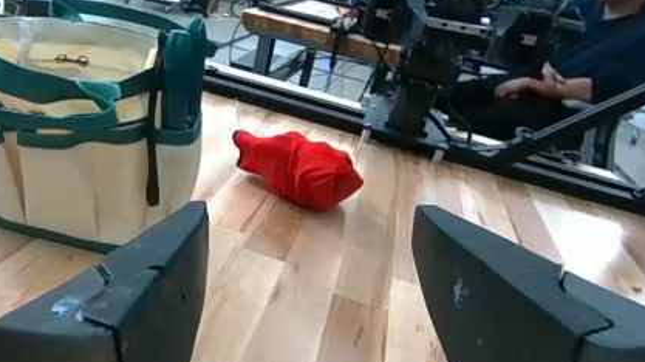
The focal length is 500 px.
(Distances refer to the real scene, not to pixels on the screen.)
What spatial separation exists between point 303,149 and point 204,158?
13.7cm

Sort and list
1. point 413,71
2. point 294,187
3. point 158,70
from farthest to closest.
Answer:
1. point 413,71
2. point 294,187
3. point 158,70

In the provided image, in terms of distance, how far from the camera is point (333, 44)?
163.5 cm

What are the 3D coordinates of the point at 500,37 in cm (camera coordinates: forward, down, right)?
(55.1, -15.5, 18.9)

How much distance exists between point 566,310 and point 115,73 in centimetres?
41.0

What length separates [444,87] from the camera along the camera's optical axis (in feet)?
2.402

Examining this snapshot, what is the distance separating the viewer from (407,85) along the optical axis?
2.417 ft

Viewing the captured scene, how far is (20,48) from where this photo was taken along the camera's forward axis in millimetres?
377

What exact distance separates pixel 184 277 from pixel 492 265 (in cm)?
4.9

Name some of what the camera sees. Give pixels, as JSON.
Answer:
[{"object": "seated person", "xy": [599, 36]}]

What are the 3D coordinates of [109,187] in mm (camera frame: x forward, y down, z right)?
(336, 5, -149)

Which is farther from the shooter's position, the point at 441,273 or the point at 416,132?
the point at 416,132

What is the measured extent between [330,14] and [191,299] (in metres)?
1.896

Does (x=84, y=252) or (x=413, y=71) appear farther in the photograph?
(x=413, y=71)

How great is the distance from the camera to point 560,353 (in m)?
0.066

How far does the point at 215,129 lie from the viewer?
670 millimetres

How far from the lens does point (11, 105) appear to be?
0.294 m

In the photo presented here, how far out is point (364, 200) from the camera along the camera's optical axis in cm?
58.3
